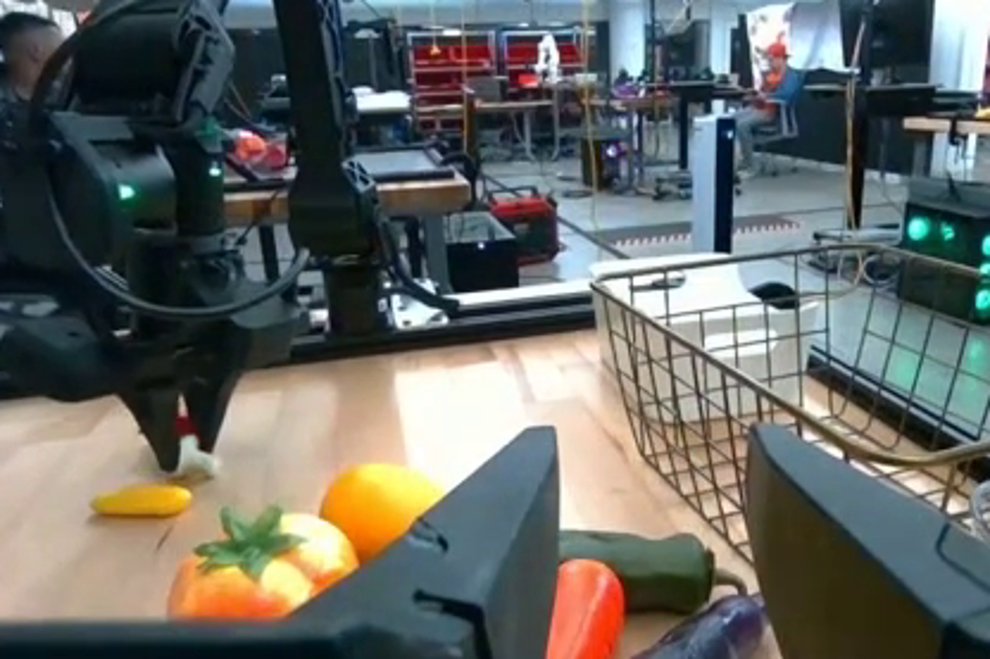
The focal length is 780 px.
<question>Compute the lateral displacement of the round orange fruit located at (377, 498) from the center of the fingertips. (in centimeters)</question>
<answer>11.7 cm left</answer>
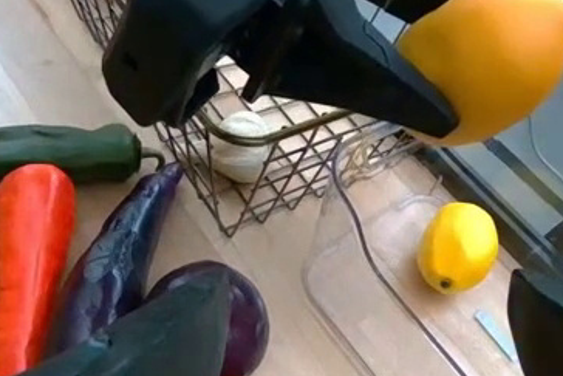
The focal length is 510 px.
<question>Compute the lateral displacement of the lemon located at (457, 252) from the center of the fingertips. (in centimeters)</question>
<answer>7.5 cm right</answer>
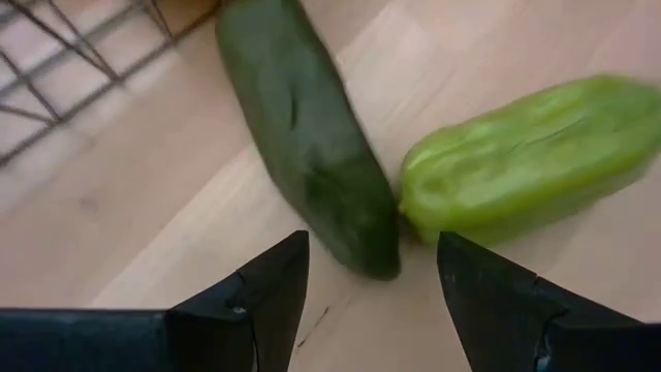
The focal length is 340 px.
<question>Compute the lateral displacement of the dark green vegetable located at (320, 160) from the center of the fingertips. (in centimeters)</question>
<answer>1.5 cm left</answer>
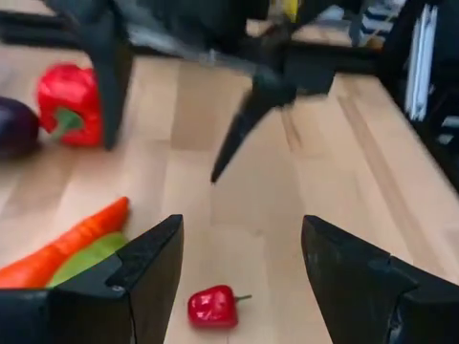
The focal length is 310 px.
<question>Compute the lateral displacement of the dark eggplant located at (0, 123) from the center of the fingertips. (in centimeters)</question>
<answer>21.1 cm left</answer>
